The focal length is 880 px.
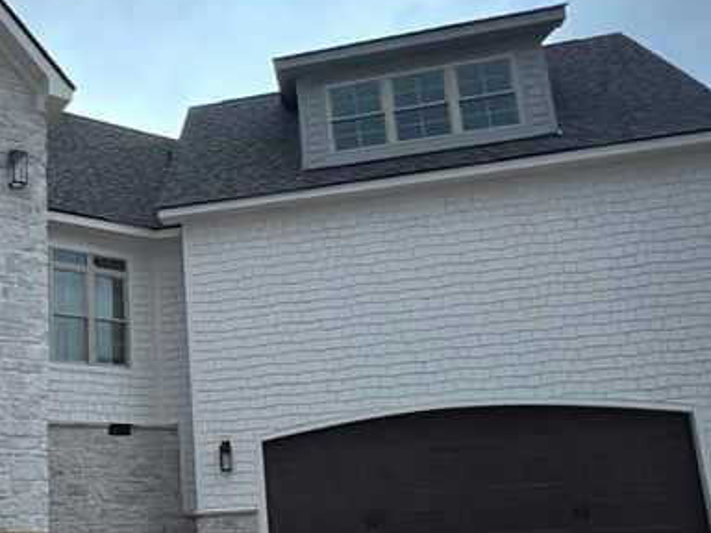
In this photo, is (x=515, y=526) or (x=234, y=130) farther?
(x=234, y=130)

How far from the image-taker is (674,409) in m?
11.8

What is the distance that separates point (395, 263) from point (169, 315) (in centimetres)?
331

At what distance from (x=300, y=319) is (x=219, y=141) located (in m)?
3.72

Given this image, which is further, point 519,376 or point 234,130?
point 234,130

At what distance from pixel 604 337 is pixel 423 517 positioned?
3146mm

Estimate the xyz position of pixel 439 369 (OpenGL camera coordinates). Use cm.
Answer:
(95, -129, -1186)

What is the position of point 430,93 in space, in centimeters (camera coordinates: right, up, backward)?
(99, 255, -1339)

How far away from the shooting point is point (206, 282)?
12.2 meters

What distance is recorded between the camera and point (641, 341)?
12.0 meters

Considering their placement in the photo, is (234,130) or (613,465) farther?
(234,130)

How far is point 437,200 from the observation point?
12.4 metres

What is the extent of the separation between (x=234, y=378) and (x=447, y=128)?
4.71 m

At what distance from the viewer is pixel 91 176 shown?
13080 mm

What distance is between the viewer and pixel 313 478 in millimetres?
11692

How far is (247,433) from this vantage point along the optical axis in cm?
1178

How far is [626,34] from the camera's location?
15272 mm

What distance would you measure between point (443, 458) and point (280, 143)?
17.1ft

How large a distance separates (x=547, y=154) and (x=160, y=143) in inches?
273

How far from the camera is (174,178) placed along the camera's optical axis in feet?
42.9

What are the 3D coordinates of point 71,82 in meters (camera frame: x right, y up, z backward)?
(-3.69, 2.42, -10.87)
